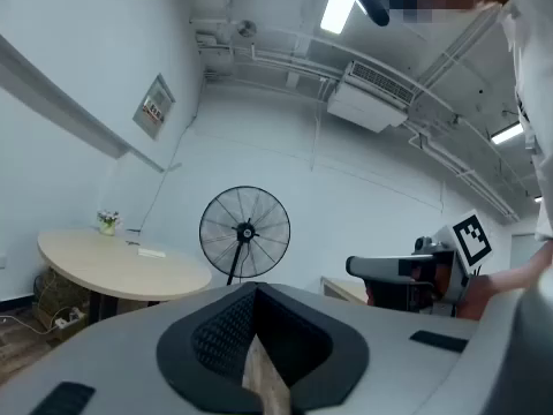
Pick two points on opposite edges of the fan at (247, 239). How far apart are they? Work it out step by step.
Real size ≈ 83.6 cm
Edges: (224, 191), (264, 272)
Size in pixels = √((264 − 224)² + (272 − 191)²) = 90 px
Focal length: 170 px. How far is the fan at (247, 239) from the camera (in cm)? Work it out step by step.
Distance from the camera = focal length × real size ÷ size in pixels = 170 × 83.6 ÷ 90 = 157.9 cm
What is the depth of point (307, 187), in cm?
220.2
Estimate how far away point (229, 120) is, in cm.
234.9
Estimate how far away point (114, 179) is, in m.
1.41
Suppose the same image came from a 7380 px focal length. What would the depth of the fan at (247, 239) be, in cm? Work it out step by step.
Distance from the camera = focal length × real size ÷ size in pixels = 7380 × 83.6 ÷ 90 = 6855.2 cm
